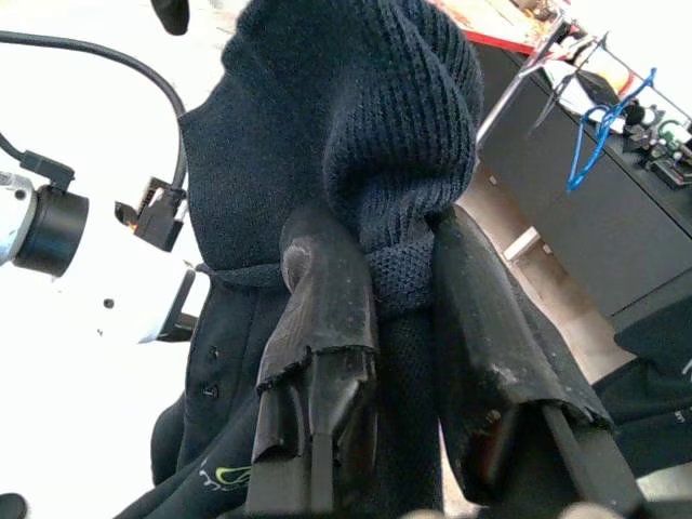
### Estimate how far from the lens the spot at pixel (644, 297) is. Round it. Say it as you would aloud.
One hundred fifteen centimetres

### How far back from the lens is the spot at pixel (429, 39)? Round it. Say it as you would aloud.
Seven centimetres

### Which of these two is further from the camera: the spot at pixel (580, 101), the spot at pixel (389, 36)?
The spot at pixel (580, 101)

